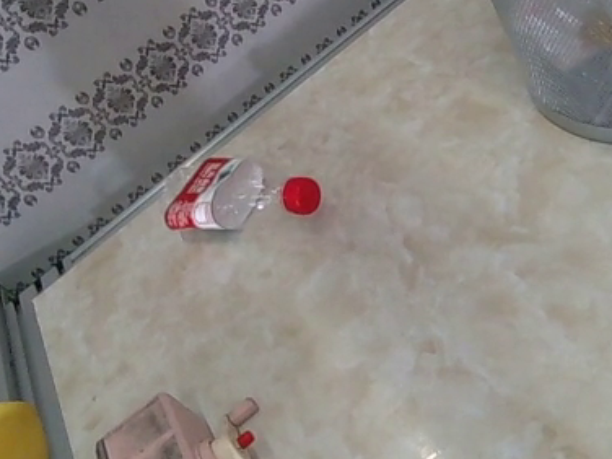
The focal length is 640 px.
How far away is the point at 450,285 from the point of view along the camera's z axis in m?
0.45

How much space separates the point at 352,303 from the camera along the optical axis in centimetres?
48.6

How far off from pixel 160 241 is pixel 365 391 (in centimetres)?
29.8

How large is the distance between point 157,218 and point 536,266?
0.40 meters

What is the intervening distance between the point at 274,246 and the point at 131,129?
0.29 metres

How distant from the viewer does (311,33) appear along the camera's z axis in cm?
80.0

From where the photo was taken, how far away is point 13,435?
9.1 cm

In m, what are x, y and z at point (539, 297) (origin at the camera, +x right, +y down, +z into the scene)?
(0.154, 0.044, 0.413)

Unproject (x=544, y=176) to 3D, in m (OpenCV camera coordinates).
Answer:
(0.180, -0.040, 0.470)

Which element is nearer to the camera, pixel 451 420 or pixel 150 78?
pixel 451 420

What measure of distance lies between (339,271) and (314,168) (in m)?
0.13

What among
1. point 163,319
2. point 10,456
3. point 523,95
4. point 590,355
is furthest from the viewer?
point 163,319

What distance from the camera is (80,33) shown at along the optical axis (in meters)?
0.68

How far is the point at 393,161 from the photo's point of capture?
56.0 cm

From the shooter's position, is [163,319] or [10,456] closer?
[10,456]

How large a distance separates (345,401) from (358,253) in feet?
0.41

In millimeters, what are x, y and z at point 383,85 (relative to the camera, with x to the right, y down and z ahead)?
(78, -146, 637)

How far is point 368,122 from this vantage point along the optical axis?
0.61 m

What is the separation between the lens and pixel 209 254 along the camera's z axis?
0.60 metres

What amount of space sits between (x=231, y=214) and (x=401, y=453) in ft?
0.89

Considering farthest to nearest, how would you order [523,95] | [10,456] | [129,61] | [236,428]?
[129,61], [523,95], [236,428], [10,456]

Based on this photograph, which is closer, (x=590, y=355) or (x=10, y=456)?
(x=10, y=456)

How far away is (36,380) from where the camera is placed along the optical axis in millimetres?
613
